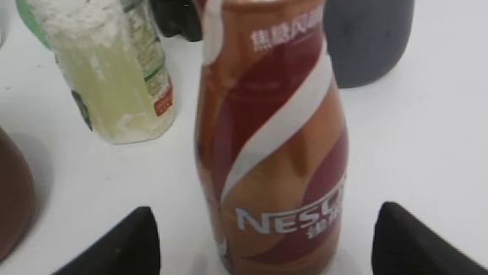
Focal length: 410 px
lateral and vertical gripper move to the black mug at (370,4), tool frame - 60 millimeters to the right, 52 millimeters up
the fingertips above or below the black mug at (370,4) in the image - below
